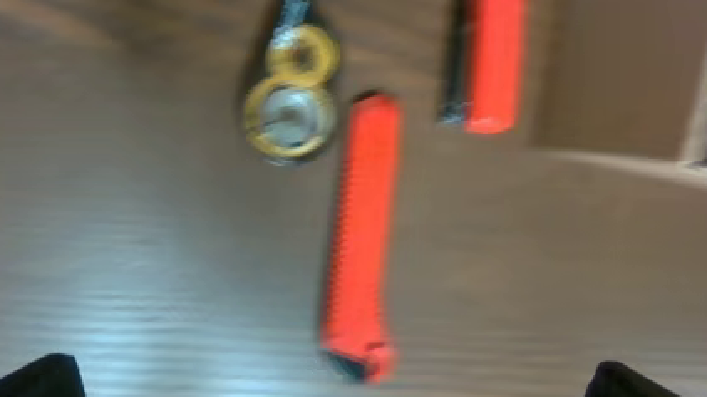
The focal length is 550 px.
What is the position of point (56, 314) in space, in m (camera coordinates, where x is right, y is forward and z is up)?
(-0.140, 0.249, -0.054)

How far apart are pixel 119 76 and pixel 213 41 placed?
0.150ft

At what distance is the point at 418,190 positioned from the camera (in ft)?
0.971

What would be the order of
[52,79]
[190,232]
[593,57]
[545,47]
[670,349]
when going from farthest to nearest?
1. [670,349]
2. [545,47]
3. [593,57]
4. [190,232]
5. [52,79]

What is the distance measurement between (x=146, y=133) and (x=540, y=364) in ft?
0.869

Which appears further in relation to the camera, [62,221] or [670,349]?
[670,349]

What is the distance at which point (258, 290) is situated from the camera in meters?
0.277

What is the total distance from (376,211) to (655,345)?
0.742ft

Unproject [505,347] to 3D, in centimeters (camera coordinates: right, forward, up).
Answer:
(9.0, 32.9, -8.9)

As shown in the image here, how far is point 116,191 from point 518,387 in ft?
0.846

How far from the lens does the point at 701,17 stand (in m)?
0.228

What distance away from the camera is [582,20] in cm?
29.7

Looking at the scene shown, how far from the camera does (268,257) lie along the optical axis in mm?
276

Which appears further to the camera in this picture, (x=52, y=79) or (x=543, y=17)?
(x=543, y=17)

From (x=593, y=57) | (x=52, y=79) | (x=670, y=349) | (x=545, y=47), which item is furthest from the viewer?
(x=670, y=349)

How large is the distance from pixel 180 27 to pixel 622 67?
0.210m

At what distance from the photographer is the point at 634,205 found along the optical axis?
343mm

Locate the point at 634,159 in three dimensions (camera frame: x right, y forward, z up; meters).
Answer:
(0.127, 0.251, 0.017)

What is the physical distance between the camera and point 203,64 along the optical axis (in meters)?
0.253

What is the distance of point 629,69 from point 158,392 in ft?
0.913

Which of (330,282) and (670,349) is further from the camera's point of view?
(670,349)

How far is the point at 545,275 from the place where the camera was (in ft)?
1.083

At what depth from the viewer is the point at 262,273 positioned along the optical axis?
276 mm
